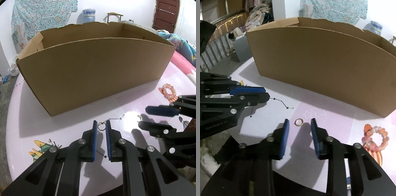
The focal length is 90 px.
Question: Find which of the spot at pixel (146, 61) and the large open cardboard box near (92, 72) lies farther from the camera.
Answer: My answer is the spot at pixel (146, 61).

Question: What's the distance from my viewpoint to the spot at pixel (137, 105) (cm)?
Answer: It's 15.9 centimetres away.

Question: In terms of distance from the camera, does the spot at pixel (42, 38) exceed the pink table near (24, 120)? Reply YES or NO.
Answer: YES

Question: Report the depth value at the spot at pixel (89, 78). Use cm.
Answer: The camera is 11.2 centimetres from the spot at pixel (89, 78).

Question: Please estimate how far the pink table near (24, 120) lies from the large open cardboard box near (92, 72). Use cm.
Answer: It's about 15.0 centimetres.

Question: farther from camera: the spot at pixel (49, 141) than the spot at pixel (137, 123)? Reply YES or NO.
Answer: NO

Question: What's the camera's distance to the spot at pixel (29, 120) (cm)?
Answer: Roughly 13.0 centimetres from the viewpoint.

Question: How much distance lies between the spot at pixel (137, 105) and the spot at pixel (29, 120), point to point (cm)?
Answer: About 20.0 centimetres apart.

